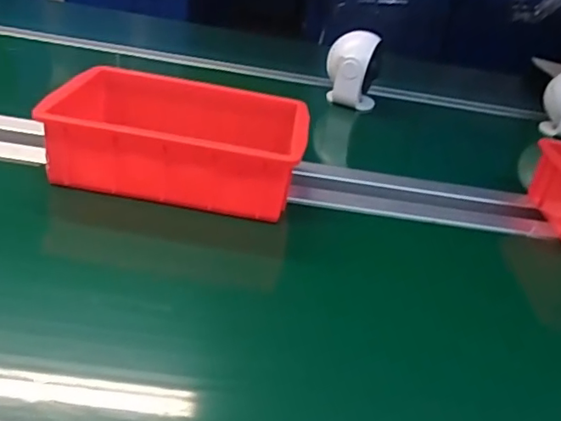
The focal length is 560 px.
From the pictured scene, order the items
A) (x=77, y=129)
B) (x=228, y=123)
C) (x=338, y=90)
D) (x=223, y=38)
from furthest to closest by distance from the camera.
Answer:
1. (x=223, y=38)
2. (x=338, y=90)
3. (x=228, y=123)
4. (x=77, y=129)

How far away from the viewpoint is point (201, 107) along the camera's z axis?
0.809 meters

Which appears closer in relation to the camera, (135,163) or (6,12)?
(135,163)

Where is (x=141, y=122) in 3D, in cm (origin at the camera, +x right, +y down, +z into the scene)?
(-20.1, -12.7, 81.6)

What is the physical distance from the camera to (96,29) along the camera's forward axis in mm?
2569

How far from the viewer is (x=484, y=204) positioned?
80.9 cm

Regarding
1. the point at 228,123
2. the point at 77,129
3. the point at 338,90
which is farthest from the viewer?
the point at 338,90

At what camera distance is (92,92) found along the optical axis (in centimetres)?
78.8

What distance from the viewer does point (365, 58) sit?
3.428ft

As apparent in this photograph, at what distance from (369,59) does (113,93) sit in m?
0.486

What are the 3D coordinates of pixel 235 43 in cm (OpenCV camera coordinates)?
(-19.7, -73.0, 247.3)

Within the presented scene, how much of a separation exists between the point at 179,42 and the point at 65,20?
1.727 ft

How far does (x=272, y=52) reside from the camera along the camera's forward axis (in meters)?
2.421

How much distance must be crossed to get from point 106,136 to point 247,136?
247 mm

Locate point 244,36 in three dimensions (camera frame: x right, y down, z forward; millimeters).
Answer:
(-155, -753, 2450)

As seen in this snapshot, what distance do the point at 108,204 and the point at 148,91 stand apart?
0.194 m

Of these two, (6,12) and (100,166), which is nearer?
(100,166)

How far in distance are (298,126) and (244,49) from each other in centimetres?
184.9

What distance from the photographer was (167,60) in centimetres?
132.7

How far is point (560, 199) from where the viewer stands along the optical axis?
2.516ft

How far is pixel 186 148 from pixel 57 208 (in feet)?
0.616

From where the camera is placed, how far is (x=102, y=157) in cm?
62.4

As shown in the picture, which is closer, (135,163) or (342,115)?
(135,163)
